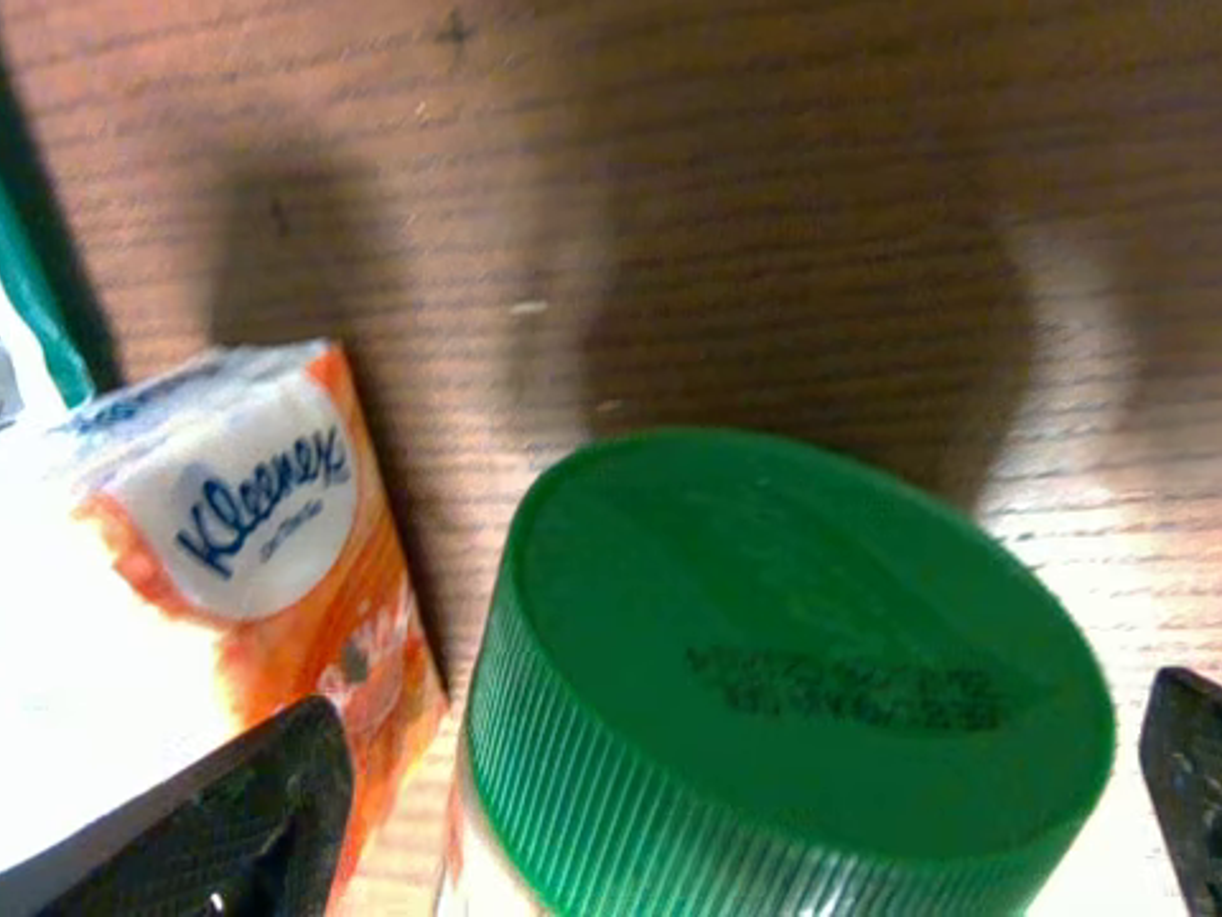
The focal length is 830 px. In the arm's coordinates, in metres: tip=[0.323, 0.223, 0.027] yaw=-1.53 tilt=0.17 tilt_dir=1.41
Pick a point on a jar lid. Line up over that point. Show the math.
Jar lid: at (785, 676)
Where the gripper would land: (766, 584)
Error right in the image ≈ 0.007 m
Error up in the image ≈ 0.020 m (measured parallel to the ground, though from here the point appears below the landing spot)
Image right, in the arm's axes = (cos(yaw), sin(yaw)) = (cos(-1.53), sin(-1.53)) = (0.041, -0.999)
Image up, in the arm's axes = (-sin(yaw), cos(yaw)) = (0.999, 0.041)
Move = error right × image right + error up × image up = 0.007 × (0.041, -0.999) + 0.020 × (0.999, 0.041) = (0.020, -0.006) m
Goal = tip + move = (0.323, 0.223) + (0.020, -0.006) = (0.343, 0.217) m
Length of the move = √(0.020² + (-0.006)²) = 0.021 m
Already lined up (within 0.02 m)? 0.021 ≥ 0.02, so no
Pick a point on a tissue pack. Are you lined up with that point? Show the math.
Tissue pack: at (276, 551)
Where the gripper would land: (766, 584)
Error right in the image ≈ -0.058 m
Error up in the image ≈ 0.017 m
Image right, in the arm's axes = (cos(yaw), sin(yaw)) = (cos(-1.53), sin(-1.53)) = (0.041, -0.999)
Image up, in the arm's axes = (-sin(yaw), cos(yaw)) = (0.999, 0.041)
Move = error right × image right + error up × image up = -0.058 × (0.041, -0.999) + 0.017 × (0.999, 0.041) = (0.015, 0.059) m
Goal = tip + move = (0.323, 0.223) + (0.015, 0.059) = (0.338, 0.282) m
Length of the move = √(0.015² + 0.059²) = 0.061 m
Lined up (within 0.02 m)? 0.061 ≥ 0.02, so no
